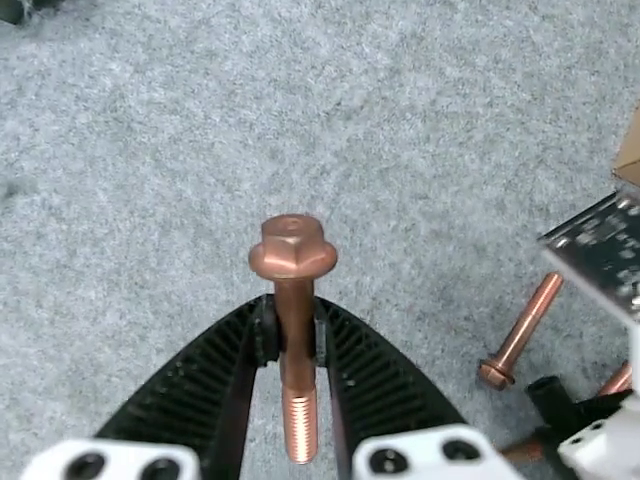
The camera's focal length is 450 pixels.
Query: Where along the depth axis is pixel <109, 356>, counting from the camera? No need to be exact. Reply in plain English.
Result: 10 inches or so.
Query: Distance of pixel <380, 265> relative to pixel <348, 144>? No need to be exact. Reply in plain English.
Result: About 3 inches.
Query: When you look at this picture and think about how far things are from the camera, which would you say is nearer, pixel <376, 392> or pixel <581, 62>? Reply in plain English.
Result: Pixel <376, 392> sits closer.
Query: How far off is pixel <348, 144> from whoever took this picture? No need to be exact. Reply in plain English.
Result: Close to 11 inches.
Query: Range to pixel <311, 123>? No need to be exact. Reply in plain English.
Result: That's 11 inches.
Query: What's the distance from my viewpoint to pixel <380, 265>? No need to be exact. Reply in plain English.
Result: About 10 inches.
